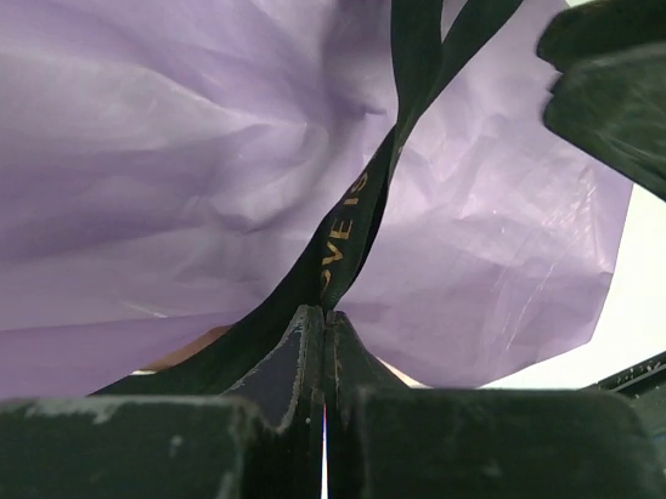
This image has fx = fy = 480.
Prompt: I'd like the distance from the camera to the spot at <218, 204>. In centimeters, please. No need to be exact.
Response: around 16cm

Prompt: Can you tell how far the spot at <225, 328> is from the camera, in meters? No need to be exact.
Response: around 0.20m

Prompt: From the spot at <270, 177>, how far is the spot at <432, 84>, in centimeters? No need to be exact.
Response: around 7cm

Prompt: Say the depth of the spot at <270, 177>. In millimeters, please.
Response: around 162mm

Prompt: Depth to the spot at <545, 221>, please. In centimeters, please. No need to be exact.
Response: around 23cm

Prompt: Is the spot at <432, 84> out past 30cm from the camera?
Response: no

